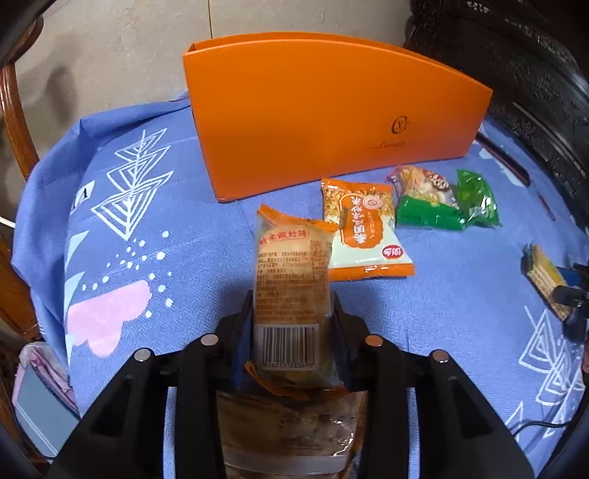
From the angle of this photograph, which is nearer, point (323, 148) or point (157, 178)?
point (323, 148)

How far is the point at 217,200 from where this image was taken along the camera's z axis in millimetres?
174

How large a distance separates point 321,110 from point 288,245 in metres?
0.092

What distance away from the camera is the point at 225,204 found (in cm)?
17.2

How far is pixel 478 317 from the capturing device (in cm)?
11.6

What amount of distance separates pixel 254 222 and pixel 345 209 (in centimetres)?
6.6

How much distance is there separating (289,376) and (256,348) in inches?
0.80

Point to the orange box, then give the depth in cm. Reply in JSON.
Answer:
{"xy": [331, 125], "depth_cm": 14.4}

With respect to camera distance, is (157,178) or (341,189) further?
(157,178)

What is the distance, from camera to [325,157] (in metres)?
0.168

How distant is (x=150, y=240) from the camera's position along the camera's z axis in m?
0.152

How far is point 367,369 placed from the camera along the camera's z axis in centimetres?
6.6

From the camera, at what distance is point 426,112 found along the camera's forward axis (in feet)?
0.506

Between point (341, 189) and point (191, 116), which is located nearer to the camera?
point (341, 189)

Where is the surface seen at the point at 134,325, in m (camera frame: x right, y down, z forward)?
(-0.101, 0.053, 0.113)

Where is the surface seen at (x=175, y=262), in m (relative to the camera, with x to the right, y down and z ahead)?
(-0.080, 0.014, 0.142)

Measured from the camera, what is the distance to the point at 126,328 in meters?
0.112

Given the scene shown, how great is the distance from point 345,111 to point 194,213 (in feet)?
0.449

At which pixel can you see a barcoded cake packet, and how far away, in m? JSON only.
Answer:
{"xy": [291, 280], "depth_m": 0.109}
